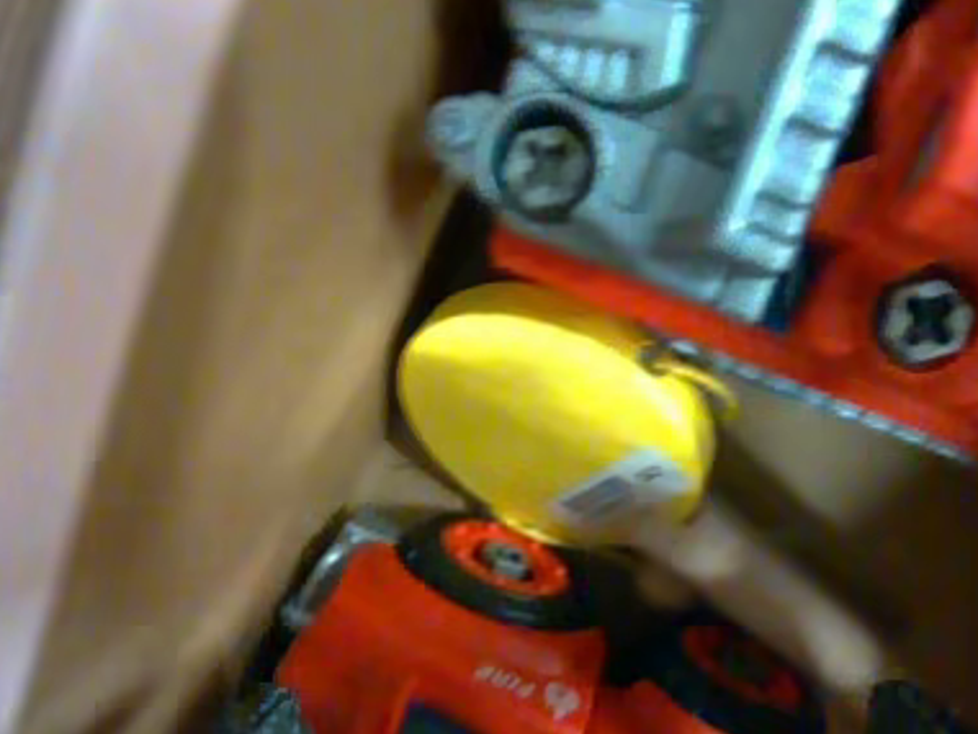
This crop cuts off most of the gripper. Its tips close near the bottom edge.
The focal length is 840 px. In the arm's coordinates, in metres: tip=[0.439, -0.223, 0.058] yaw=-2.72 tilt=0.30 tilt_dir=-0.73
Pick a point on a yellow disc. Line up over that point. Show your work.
Yellow disc: at (564, 426)
Where the gripper would land: (622, 578)
Error right in the image ~ -0.007 m
Error up in the image ~ 0.028 m
Image right, in the arm's axes = (cos(yaw), sin(yaw)) = (cos(-2.72), sin(-2.72)) = (-0.912, -0.409)
Image up, in the arm's axes = (-sin(yaw), cos(yaw)) = (0.409, -0.912)
Move = error right * image right + error up * image up = -0.007 * (-0.912, -0.409) + 0.028 * (0.409, -0.912) = (0.018, -0.023) m
Target = tip + move = (0.439, -0.223) + (0.018, -0.023) = (0.457, -0.246) m
Distance to move = sqrt(0.018**2 + (-0.023)**2) = 0.029 m
Lined up already (within 0.02 m)? 0.029 >= 0.02, so no
